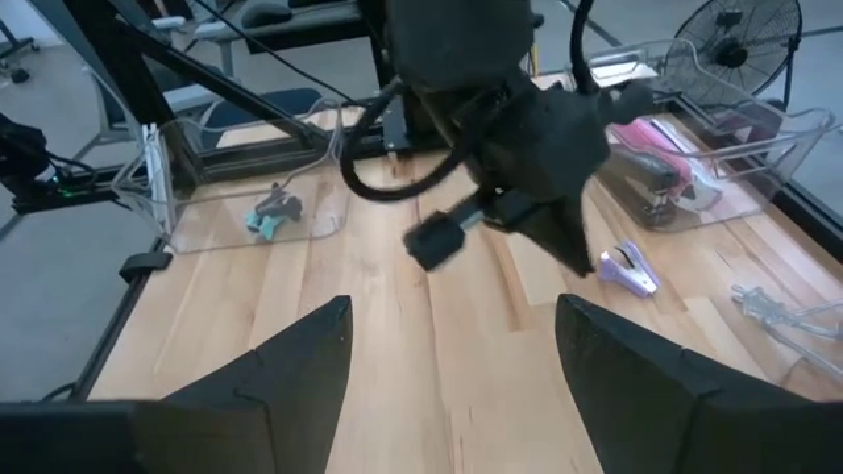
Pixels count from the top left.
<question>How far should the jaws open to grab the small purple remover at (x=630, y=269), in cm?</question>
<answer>It measures about 3.8 cm.</answer>
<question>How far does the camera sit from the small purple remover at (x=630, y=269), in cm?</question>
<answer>42.4 cm.</answer>
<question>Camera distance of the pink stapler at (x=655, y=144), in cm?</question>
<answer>48.5 cm from the camera.</answer>
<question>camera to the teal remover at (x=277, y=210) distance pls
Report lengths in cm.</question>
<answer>I'd say 53.4 cm.</answer>
